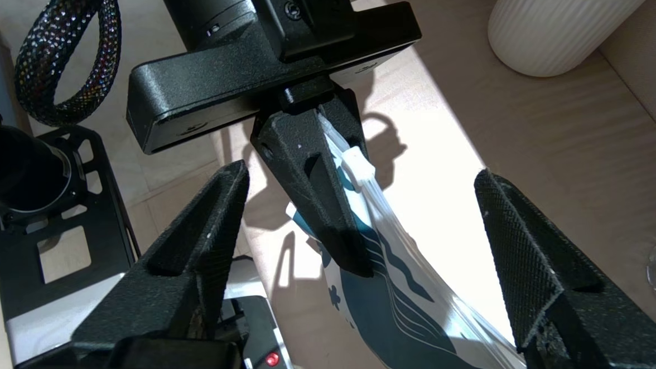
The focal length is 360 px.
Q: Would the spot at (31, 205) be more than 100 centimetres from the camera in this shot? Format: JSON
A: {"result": false}
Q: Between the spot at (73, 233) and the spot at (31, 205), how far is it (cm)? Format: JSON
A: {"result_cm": 5.6}
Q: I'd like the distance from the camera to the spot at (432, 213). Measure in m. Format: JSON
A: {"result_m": 0.287}
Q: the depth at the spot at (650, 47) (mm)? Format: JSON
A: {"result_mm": 279}
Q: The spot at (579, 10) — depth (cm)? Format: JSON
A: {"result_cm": 25.0}
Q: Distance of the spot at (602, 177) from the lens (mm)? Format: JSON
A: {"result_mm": 282}
